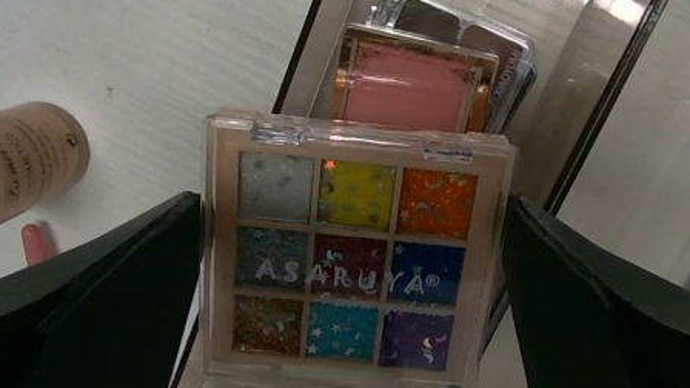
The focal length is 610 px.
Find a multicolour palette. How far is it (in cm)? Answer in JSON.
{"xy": [351, 244], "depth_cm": 13.9}
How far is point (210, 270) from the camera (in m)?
0.142
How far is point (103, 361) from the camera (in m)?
0.095
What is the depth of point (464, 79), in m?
0.171
